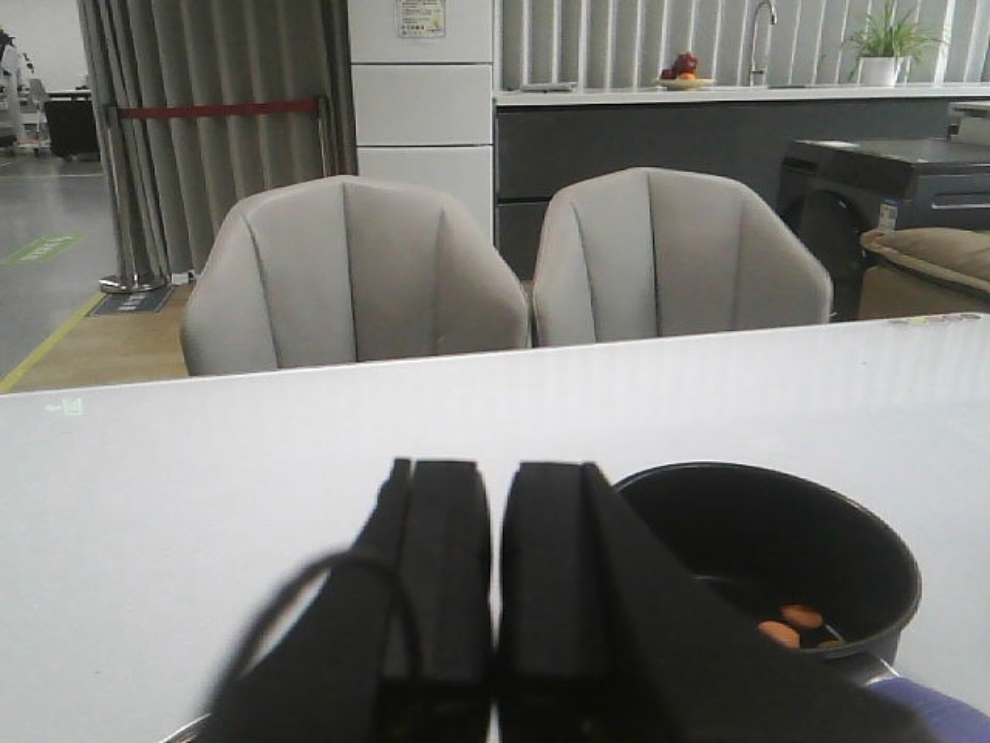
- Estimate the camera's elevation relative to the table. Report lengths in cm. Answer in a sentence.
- The camera is 33.6cm above the table.
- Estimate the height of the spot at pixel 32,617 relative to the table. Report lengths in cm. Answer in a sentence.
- The spot at pixel 32,617 is 0.0cm above the table.
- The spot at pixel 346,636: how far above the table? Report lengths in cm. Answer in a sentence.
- The spot at pixel 346,636 is 28.2cm above the table.
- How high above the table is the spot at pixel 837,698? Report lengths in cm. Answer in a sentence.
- The spot at pixel 837,698 is 28.5cm above the table.
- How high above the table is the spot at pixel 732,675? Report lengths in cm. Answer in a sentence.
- The spot at pixel 732,675 is 28.4cm above the table.
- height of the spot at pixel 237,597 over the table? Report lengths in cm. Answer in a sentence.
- The spot at pixel 237,597 is 0.0cm above the table.
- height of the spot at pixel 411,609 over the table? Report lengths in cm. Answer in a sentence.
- Relative to the table, the height of the spot at pixel 411,609 is 27.9cm.
